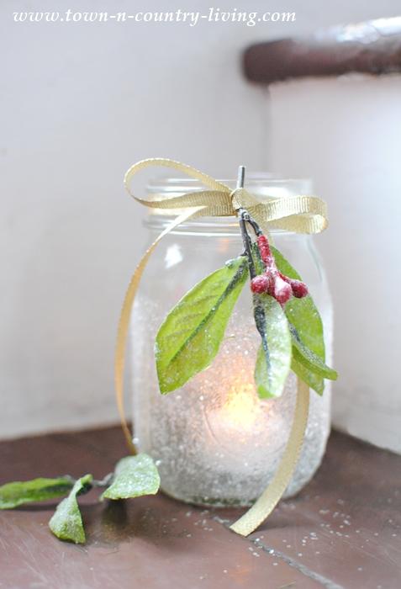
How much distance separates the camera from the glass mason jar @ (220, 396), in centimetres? About 51.8 centimetres from the camera.
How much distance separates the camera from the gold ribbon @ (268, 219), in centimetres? About 50.0 centimetres from the camera.
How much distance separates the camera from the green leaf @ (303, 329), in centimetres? About 48.5 centimetres from the camera.
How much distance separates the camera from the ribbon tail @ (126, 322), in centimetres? About 54.1 centimetres from the camera.
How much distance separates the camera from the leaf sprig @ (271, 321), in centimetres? About 46.0 centimetres from the camera.
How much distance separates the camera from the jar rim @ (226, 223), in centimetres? About 51.6 centimetres from the camera.
